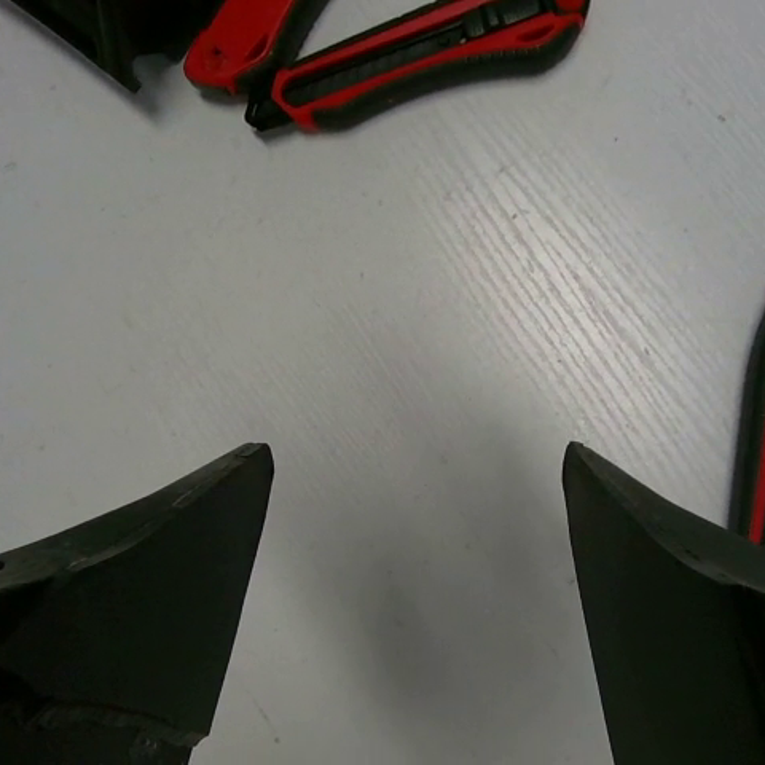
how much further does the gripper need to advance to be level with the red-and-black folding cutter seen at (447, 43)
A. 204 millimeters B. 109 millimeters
A. 204 millimeters
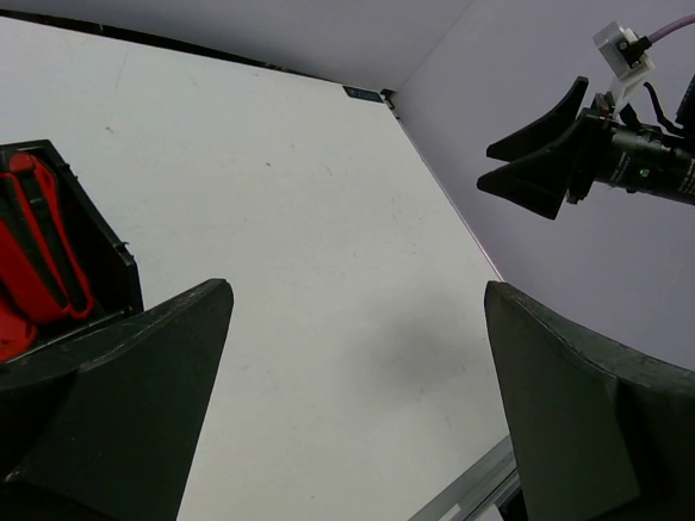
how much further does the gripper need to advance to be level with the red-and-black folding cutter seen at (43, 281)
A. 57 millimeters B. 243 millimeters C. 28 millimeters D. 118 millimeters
D. 118 millimeters
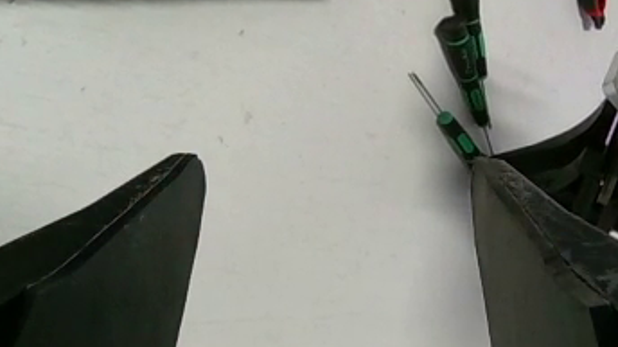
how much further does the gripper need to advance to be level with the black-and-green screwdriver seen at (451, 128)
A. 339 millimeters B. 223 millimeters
B. 223 millimeters
